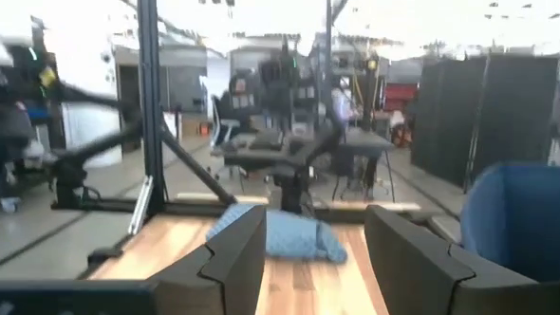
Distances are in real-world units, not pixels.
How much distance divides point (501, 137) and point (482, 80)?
2.303 ft

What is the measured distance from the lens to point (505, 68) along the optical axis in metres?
3.444

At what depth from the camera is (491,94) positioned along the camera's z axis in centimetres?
352.1

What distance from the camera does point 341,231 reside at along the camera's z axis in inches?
30.05

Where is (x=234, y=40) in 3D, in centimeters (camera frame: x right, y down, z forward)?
(-64.0, -166.5, 443.1)

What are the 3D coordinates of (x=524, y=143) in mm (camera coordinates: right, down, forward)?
(2808, -158, 3453)

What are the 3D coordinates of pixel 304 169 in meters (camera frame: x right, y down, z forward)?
(0.062, 0.031, 0.788)

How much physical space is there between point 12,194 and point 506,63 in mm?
5446

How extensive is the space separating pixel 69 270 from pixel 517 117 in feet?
14.053

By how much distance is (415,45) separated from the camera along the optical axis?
13.655 ft

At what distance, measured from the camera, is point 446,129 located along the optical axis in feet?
13.250

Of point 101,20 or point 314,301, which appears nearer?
point 314,301

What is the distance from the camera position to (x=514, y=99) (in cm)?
343.6

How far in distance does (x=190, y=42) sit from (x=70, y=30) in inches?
57.43

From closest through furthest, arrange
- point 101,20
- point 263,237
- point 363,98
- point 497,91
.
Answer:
point 263,237 < point 363,98 < point 497,91 < point 101,20

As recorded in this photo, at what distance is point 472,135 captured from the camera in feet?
11.977

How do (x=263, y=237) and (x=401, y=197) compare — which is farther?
(x=401, y=197)

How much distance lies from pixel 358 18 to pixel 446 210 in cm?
282.2

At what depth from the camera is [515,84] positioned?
3.419 metres

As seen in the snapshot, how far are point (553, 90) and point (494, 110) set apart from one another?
572 mm

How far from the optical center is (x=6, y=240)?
2.409 metres

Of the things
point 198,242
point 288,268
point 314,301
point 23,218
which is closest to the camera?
point 314,301
